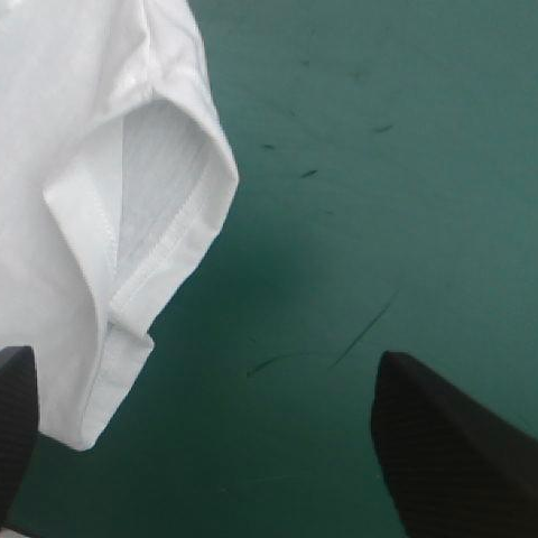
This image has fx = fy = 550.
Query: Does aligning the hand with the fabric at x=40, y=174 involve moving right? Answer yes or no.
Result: No
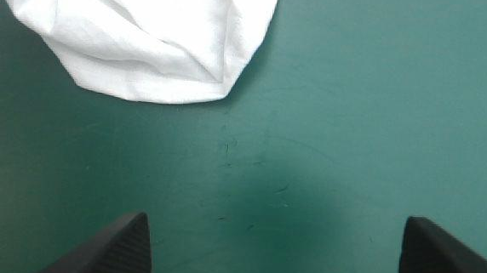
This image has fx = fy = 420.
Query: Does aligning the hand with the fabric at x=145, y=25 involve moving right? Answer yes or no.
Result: No
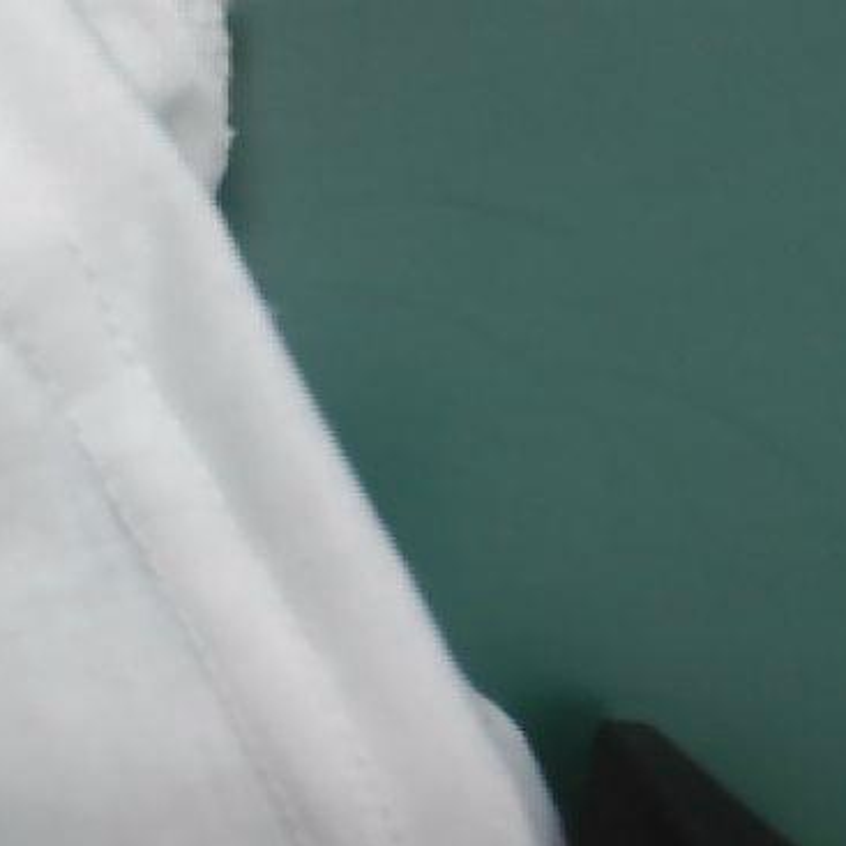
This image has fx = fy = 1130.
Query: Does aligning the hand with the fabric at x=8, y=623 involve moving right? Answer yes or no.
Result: No
